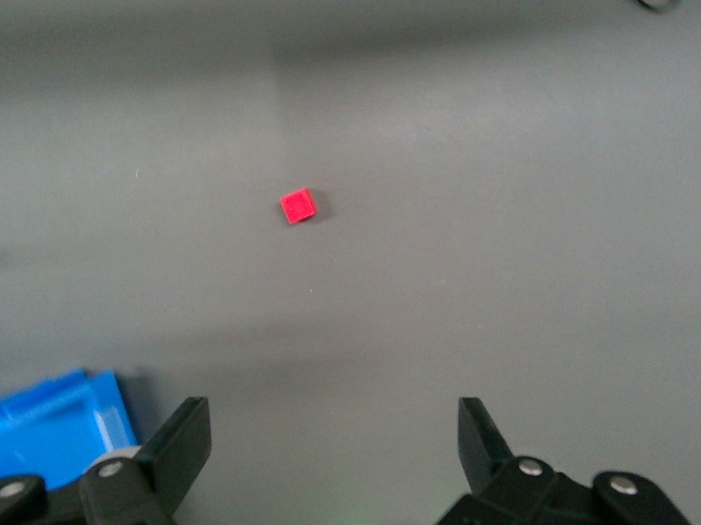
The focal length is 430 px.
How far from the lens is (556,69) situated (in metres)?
0.552

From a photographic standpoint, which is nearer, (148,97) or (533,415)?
(148,97)

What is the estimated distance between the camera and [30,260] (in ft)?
2.010

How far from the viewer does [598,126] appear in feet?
1.849

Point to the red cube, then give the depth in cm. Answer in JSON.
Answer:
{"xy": [298, 206], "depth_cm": 57.9}

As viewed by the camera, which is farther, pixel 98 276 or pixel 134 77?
pixel 98 276

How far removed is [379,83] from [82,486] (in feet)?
1.821

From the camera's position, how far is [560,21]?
0.542 meters

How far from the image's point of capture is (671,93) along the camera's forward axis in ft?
1.815

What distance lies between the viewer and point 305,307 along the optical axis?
2.019 feet

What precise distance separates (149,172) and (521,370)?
605 millimetres

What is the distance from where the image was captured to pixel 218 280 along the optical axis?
61.0cm

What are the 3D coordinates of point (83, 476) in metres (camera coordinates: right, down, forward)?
(-0.068, 0.053, 0.106)

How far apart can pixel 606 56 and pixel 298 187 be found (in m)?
0.440

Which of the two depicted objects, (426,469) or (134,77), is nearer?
(134,77)

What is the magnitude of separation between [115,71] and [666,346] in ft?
2.843

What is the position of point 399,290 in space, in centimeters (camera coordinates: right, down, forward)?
(6.6, 3.8, 60.9)

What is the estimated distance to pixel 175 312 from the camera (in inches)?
24.37
